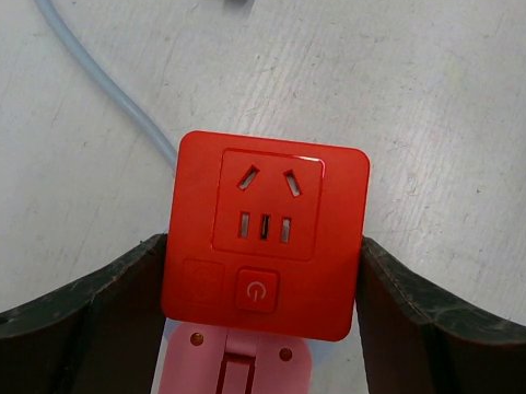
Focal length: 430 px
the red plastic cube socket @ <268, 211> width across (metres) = 0.057
